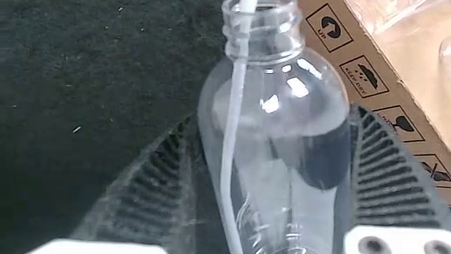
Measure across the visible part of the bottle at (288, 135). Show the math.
True size ≈ 4.6 cm
Opposite edges: (201, 135), (349, 135)
Size in the image = 349 - 201 = 148 px
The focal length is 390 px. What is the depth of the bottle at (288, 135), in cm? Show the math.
Distance = focal length · true size / size in the image = 390 · 4.6 / 148 = 12.1 cm
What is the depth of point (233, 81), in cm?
11.2
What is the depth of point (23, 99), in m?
0.17
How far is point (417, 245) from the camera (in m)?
0.08
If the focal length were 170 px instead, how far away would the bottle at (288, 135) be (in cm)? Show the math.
Distance = focal length · true size / size in the image = 170 · 4.6 / 148 = 5.3 cm
